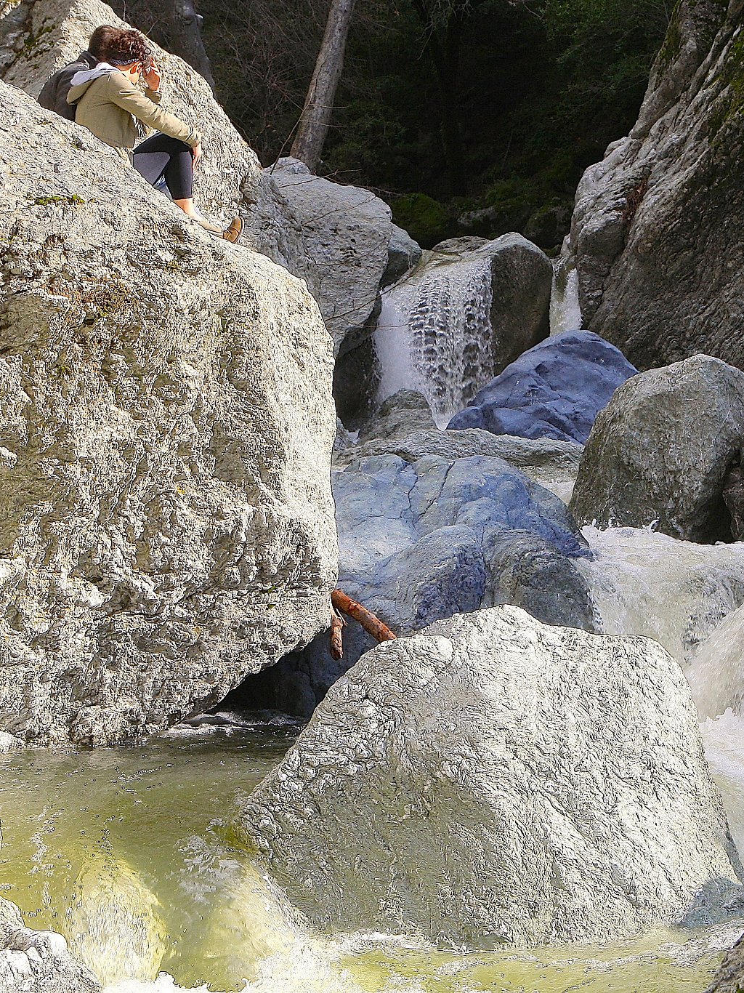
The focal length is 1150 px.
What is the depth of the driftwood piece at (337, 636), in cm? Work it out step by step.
Endpoints: (337, 610), (336, 660)
Physical size ≈ 24.2 cm
Apparent size = √((337 − 336)² + (660 − 610)²) = 50 px
Depth = focal length × physical size ÷ apparent size = 1150 × 24.2 ÷ 50 = 556.6 cm
